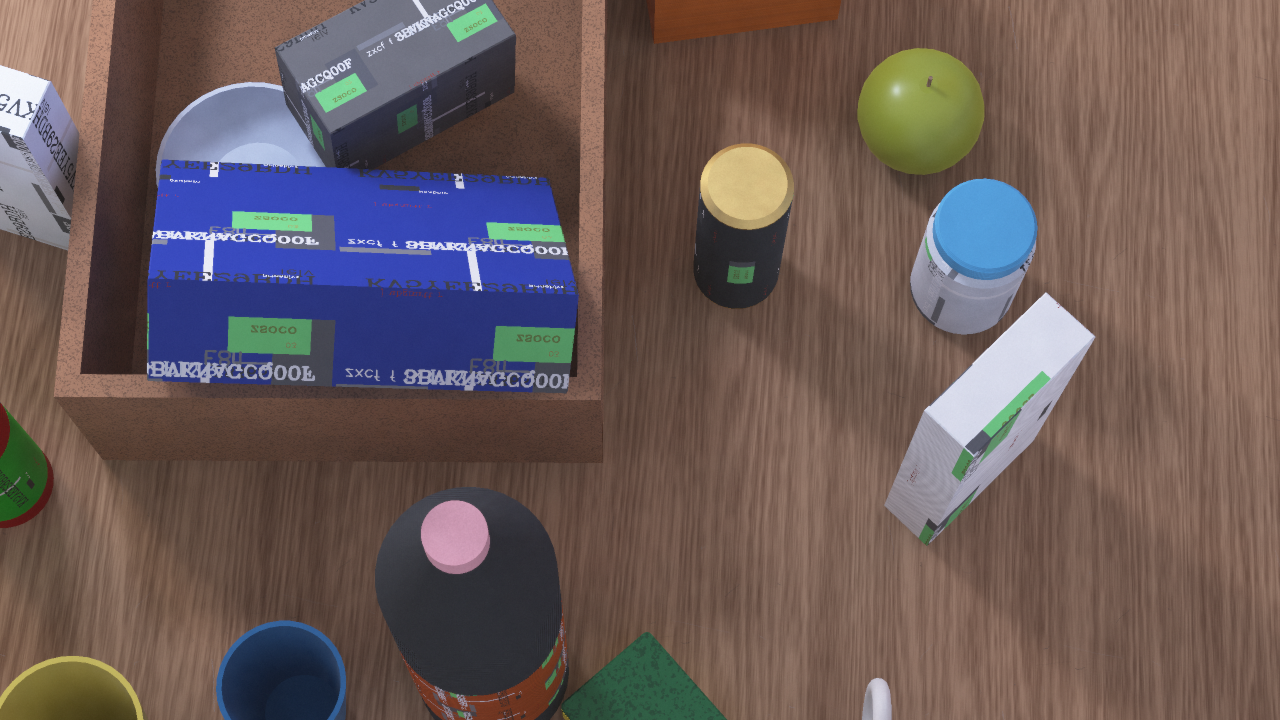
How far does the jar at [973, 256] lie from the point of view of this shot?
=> 1.24 m.
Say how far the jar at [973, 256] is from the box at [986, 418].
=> 0.15 m.
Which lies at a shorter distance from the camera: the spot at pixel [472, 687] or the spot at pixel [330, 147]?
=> The spot at pixel [472, 687].
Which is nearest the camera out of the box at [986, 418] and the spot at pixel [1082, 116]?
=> The box at [986, 418].
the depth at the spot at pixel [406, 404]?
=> 1.20 m.
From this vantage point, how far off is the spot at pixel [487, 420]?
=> 1.23 m.
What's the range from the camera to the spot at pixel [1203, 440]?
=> 1.31 m.
